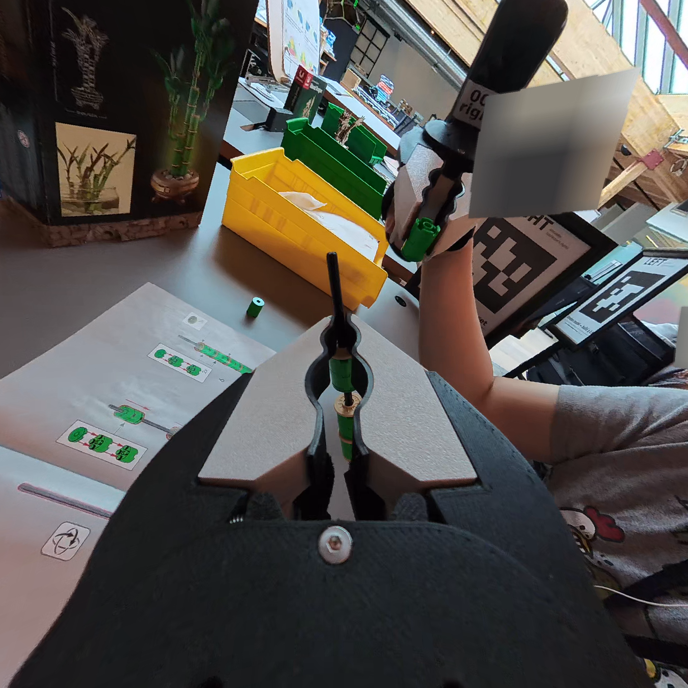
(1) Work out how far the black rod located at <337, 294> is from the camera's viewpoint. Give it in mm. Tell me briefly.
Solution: Measured from the camera, the black rod located at <337, 294> is 122mm away.
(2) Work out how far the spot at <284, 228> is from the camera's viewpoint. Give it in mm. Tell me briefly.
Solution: Measured from the camera, the spot at <284, 228> is 452mm away.
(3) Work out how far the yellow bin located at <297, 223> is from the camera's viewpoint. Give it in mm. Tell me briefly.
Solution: Measured from the camera, the yellow bin located at <297, 223> is 442mm away.
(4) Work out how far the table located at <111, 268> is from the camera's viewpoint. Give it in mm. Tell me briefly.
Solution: Measured from the camera, the table located at <111, 268> is 311mm away.
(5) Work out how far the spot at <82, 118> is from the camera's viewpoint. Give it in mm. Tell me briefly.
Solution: Measured from the camera, the spot at <82, 118> is 236mm away.
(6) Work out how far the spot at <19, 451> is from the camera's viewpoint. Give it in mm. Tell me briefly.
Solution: Measured from the camera, the spot at <19, 451> is 187mm away.
